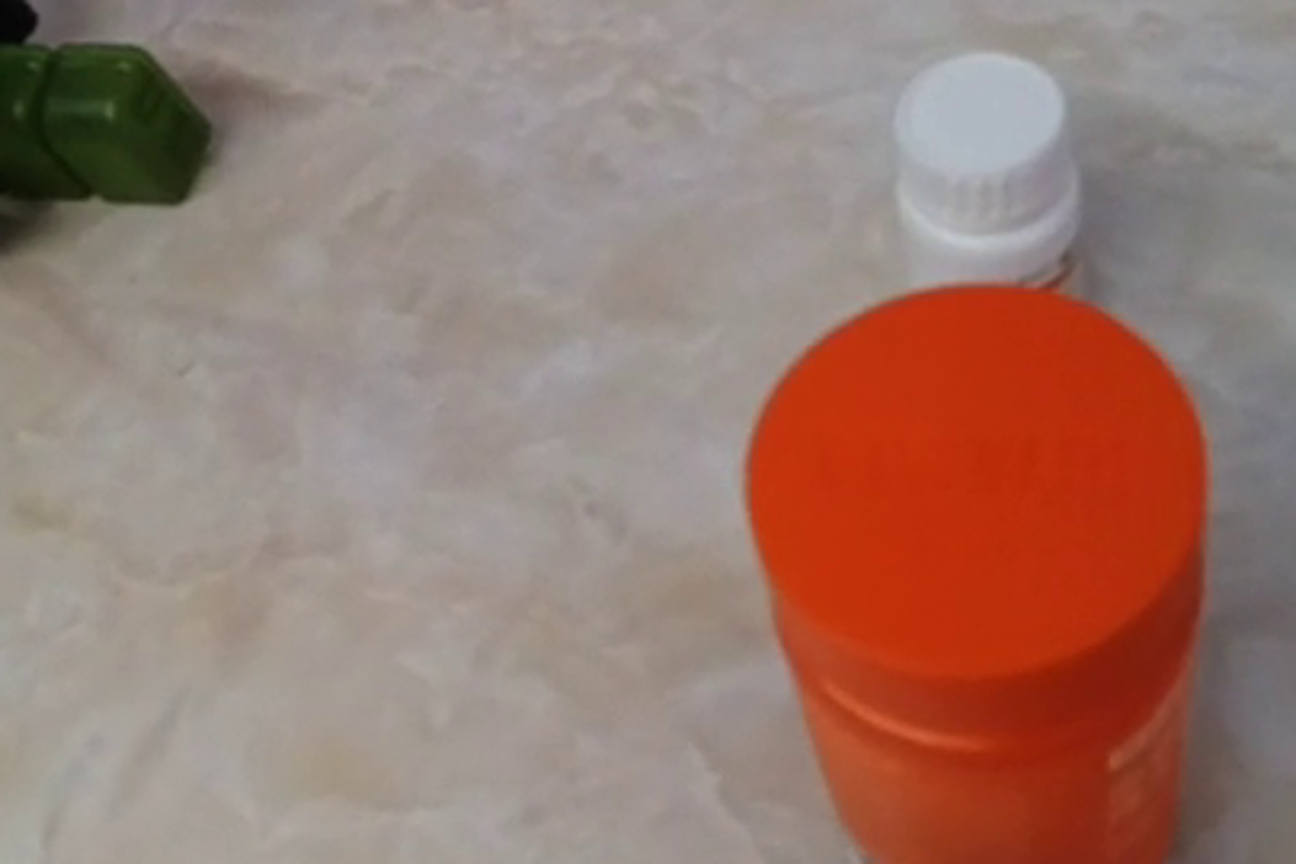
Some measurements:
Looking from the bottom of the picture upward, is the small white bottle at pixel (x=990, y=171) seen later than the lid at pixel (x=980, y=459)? yes
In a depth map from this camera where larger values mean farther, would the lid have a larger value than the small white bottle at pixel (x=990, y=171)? no
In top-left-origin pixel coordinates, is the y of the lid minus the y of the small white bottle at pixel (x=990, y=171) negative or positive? positive
